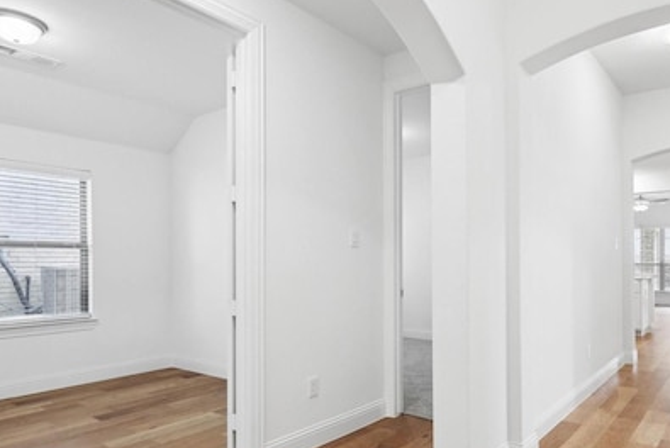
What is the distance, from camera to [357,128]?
3.35 metres

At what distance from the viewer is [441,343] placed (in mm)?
2244

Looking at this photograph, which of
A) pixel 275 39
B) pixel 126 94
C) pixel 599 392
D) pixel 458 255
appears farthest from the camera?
pixel 126 94

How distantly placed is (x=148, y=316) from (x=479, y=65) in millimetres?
4261

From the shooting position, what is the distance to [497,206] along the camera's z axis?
7.84 ft

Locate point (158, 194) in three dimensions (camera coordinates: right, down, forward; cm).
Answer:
(-180, -29, 538)

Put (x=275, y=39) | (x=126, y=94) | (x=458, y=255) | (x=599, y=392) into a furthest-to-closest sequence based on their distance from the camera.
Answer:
1. (x=126, y=94)
2. (x=599, y=392)
3. (x=275, y=39)
4. (x=458, y=255)

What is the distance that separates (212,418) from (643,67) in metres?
4.59

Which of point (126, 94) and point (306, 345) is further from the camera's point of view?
point (126, 94)

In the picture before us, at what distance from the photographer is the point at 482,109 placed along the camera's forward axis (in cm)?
232

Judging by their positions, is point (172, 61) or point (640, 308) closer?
point (172, 61)

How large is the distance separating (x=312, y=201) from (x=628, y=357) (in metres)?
3.82

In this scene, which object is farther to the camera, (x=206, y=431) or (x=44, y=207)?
(x=44, y=207)

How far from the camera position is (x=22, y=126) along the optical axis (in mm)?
4574

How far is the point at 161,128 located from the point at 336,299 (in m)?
2.94

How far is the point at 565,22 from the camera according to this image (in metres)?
2.34

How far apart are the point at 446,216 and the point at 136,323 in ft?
13.0

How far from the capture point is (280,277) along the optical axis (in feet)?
9.07

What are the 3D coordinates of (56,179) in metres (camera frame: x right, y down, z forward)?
(-2.51, -0.39, 4.86)

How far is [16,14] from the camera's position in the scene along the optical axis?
10.4 ft

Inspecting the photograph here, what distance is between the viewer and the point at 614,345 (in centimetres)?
436

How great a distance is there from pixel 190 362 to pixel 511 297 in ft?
12.1

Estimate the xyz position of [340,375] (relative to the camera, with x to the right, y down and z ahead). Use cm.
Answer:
(4, 98, 307)
